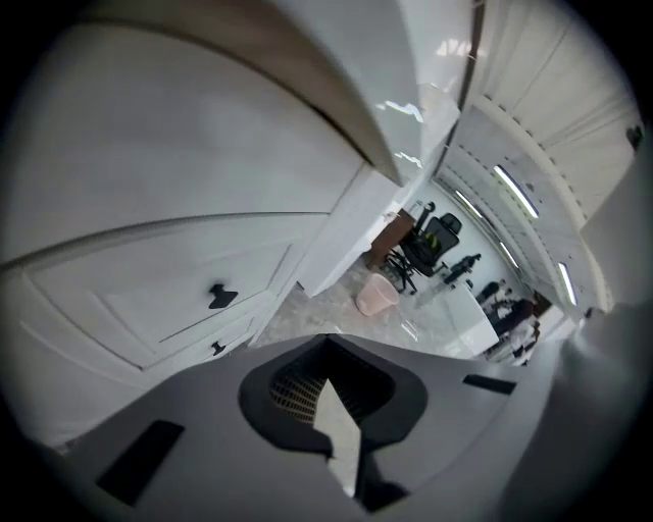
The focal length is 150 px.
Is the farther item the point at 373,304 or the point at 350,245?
the point at 373,304

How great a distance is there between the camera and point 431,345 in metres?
1.398

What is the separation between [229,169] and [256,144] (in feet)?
0.078

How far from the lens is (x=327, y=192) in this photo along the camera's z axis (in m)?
0.186

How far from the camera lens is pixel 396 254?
254.8 cm

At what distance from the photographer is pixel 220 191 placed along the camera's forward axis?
86 millimetres

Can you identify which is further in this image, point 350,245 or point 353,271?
point 353,271

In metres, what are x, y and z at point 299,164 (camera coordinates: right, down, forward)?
(-0.021, -0.084, 0.120)

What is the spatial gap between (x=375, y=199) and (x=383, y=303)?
0.734m

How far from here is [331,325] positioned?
91.9 centimetres

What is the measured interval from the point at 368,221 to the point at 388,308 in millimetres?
1085

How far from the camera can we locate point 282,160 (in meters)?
0.105

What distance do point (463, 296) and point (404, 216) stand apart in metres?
2.916

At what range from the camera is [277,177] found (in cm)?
11.4

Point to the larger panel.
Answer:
(152, 297)

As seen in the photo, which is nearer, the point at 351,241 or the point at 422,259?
the point at 351,241

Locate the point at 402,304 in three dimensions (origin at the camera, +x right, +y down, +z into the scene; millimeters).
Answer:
(917, 503, 1659)

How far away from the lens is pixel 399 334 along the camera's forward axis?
122.5 cm
